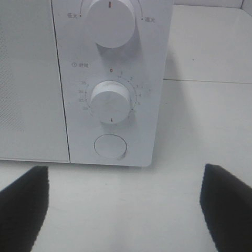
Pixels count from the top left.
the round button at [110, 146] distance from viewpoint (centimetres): 28.0
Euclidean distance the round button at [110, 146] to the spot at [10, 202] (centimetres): 19.6
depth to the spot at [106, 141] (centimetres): 27.6
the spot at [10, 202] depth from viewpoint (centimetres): 8.5
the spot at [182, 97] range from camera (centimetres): 45.7
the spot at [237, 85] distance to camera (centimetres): 50.0
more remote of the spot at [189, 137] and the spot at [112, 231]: spot at [189, 137]
